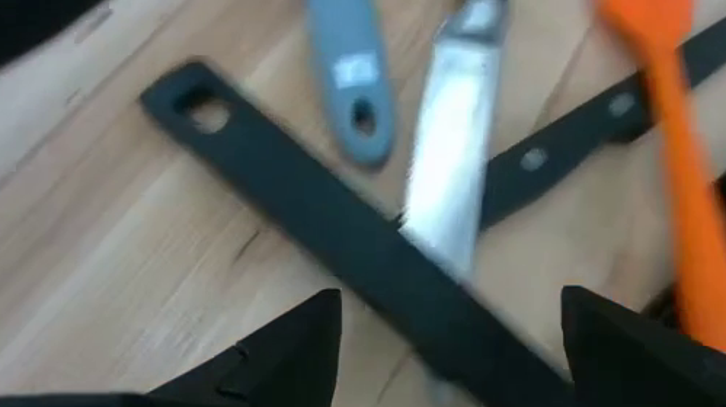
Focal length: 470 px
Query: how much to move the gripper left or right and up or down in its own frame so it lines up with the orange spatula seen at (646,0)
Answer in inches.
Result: 3.1 to the right, then 3.0 up
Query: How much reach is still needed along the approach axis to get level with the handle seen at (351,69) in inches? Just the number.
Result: 2.1
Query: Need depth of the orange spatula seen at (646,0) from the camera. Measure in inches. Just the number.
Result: 7.1
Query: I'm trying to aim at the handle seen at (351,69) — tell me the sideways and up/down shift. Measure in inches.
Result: 1.2 to the left, then 2.1 up
